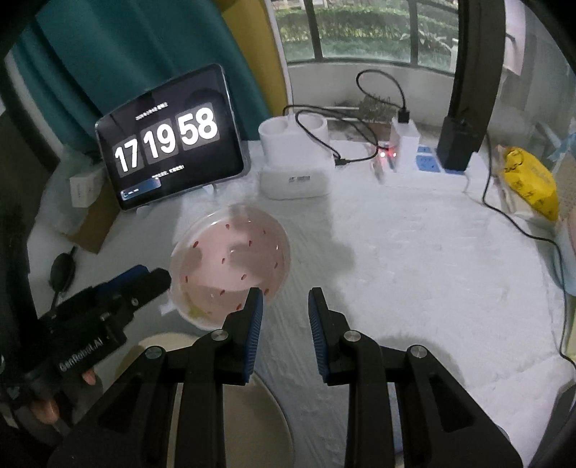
**Depth estimate for the clock tablet at (169, 140), please.**
0.275 metres

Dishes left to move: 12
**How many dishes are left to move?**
There are 12 dishes left to move.

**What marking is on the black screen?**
Large white digits

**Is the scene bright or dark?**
Bright

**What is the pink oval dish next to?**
The pink oval dish is on the table next to a cream-coloured dish.

